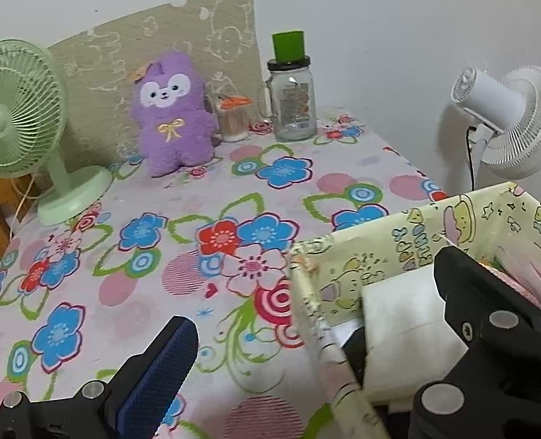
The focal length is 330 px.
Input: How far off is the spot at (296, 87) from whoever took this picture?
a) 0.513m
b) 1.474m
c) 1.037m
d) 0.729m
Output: a
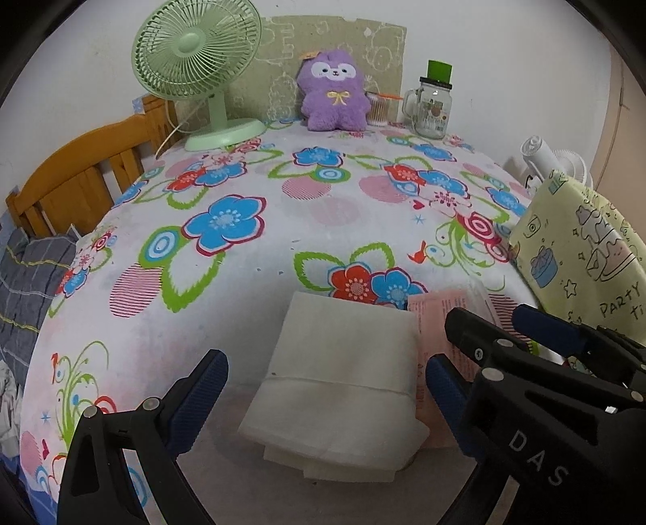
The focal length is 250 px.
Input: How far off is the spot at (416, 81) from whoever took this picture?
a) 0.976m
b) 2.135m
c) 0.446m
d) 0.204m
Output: c
